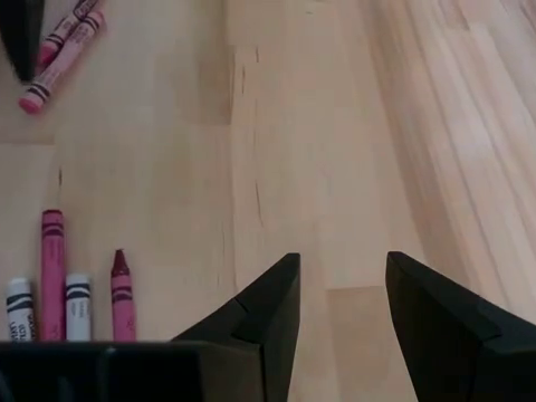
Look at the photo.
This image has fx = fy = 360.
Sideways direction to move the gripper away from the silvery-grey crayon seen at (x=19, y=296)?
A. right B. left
A

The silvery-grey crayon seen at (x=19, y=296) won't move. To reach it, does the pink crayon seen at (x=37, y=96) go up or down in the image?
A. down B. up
A

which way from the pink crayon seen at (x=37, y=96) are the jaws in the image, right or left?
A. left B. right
B

